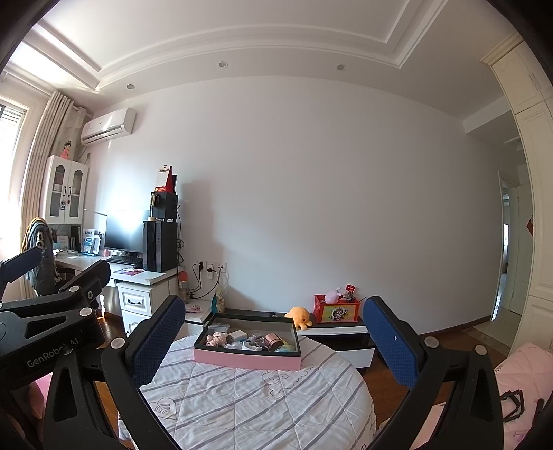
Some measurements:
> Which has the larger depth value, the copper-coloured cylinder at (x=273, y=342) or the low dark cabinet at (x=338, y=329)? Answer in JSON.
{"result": "low dark cabinet"}
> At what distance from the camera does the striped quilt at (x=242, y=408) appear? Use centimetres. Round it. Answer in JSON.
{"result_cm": 32}
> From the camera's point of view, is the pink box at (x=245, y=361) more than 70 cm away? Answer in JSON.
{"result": false}
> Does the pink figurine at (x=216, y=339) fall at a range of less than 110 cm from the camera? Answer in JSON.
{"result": true}
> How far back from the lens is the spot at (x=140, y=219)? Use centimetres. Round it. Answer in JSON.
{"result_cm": 155}
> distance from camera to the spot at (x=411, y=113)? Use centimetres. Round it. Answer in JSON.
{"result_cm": 163}
